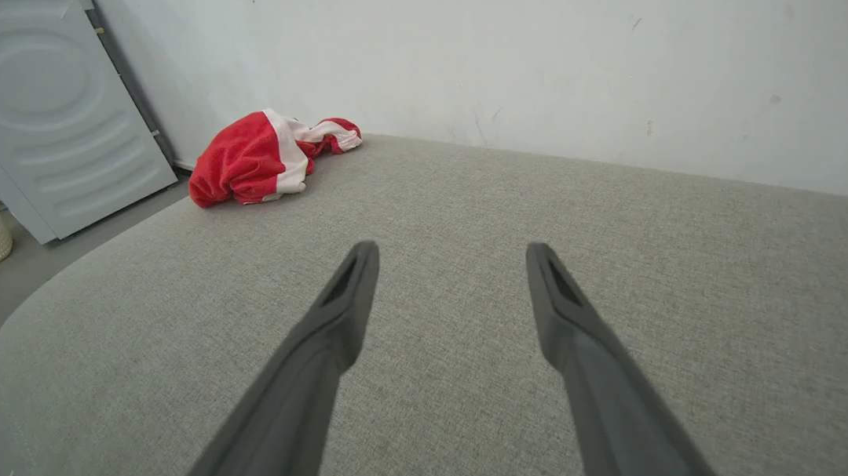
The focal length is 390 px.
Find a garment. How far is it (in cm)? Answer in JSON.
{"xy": [260, 156], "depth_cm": 41.9}
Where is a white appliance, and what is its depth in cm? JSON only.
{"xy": [33, 96], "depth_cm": 121.6}
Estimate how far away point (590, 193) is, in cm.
35.5
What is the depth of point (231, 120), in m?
1.19
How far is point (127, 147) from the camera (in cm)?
147.0
